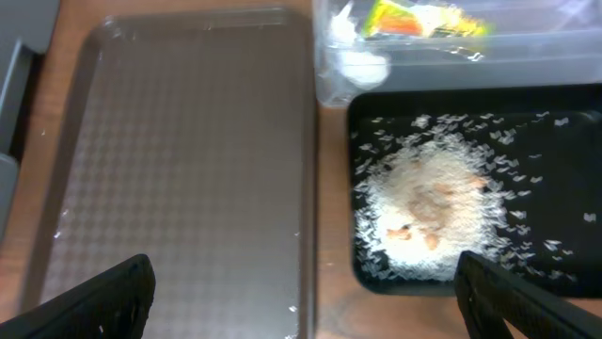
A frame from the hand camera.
**How far left or right should I steer the arm to line up with the brown tray seen at (182,185)? Use millimeters.**
Left 128 millimetres.

**How far left or right should I steer the arm to line up with the black tray seen at (569,149)? Use millimeters.**
Right 270 millimetres.

**Tell me how much farther the gripper must advance to line up with the brown tray seen at (182,185). Use millimeters.**
Approx. 225 millimetres.

**Estimate how much forward motion is left before the fingertips draw even with the black tray seen at (569,149). Use millimeters.**
Approx. 213 millimetres.

